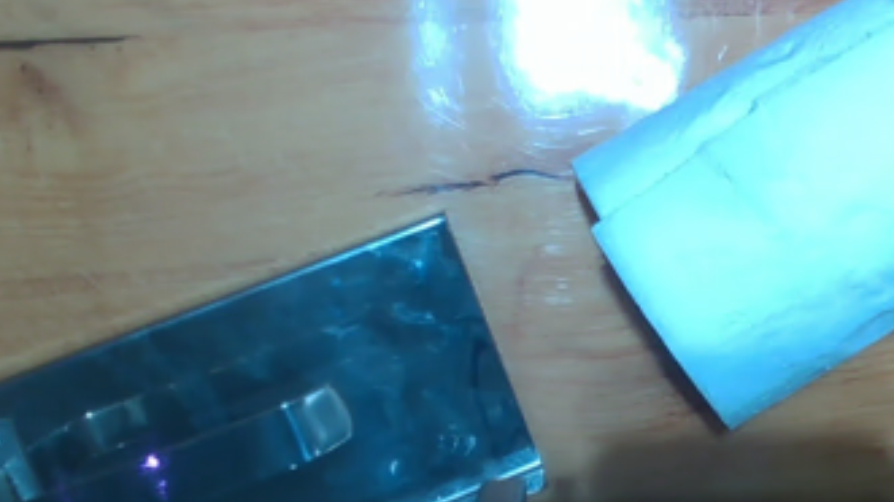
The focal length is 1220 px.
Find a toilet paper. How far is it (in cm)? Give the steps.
Location: (811, 198)
Edge pixels: (730, 67), (886, 332)
Apparent size = √((886 - 730)² + (332 - 67)²) = 308 px
True size ≈ 9.0 cm
Distance = focal length × true size / apparent size = 1220 × 9.0 / 308 = 35.6 cm
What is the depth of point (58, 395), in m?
0.421
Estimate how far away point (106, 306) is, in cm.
42.8
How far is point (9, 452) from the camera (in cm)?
41.9
